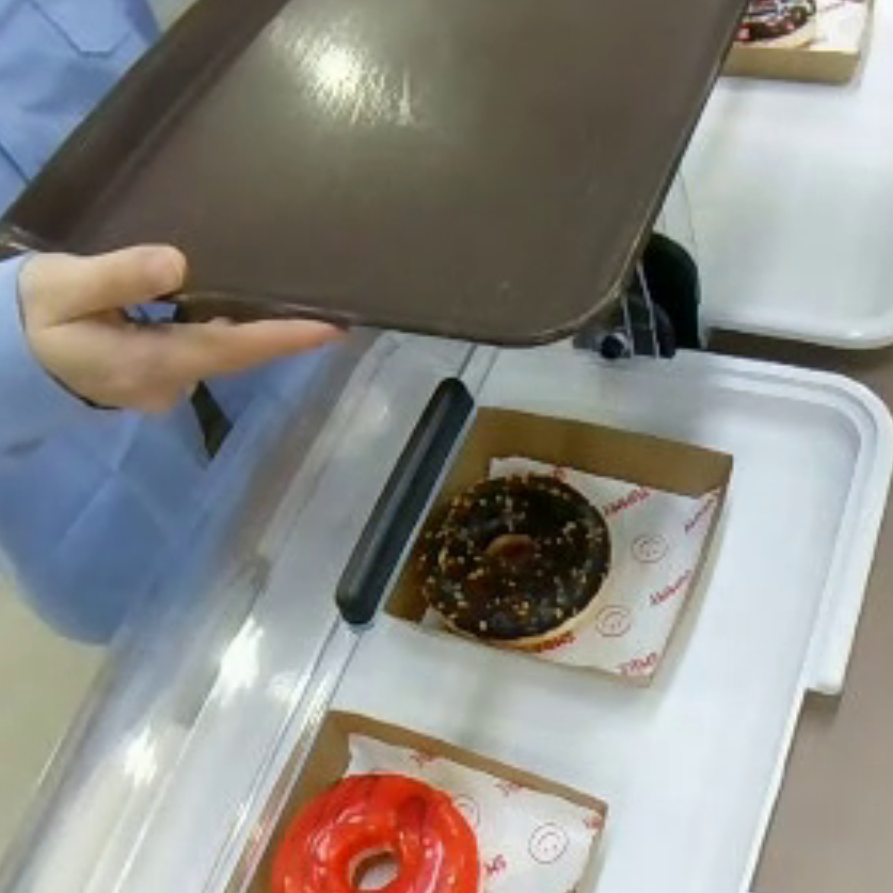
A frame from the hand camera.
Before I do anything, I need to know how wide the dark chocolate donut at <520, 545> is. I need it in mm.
92
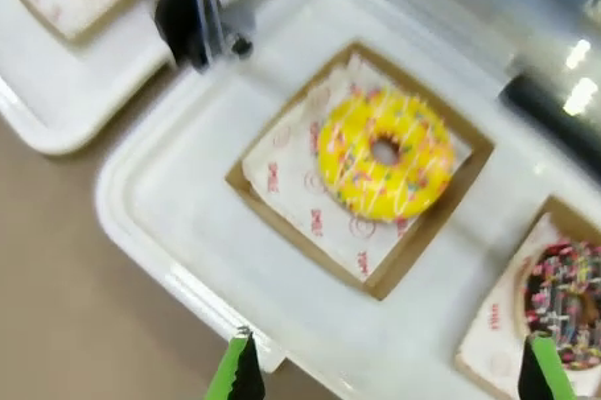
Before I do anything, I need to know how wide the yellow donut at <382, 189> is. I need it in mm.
92
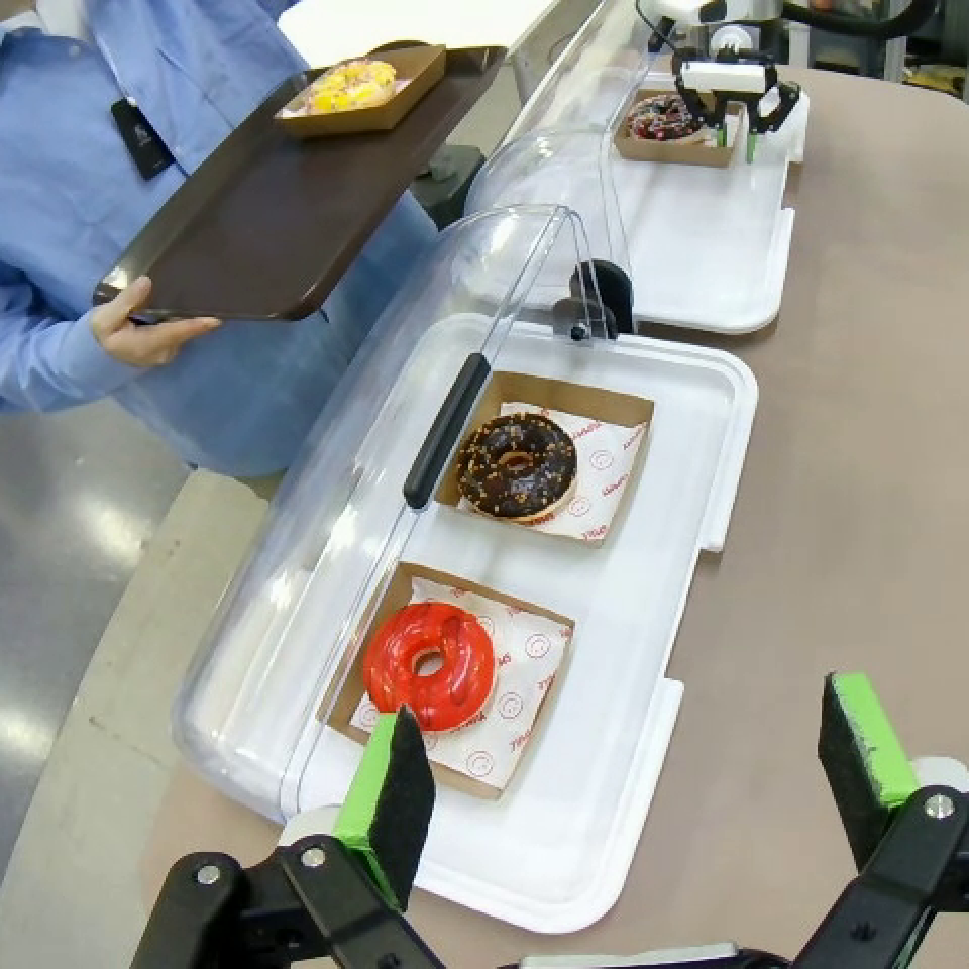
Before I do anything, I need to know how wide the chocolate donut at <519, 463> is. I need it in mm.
91
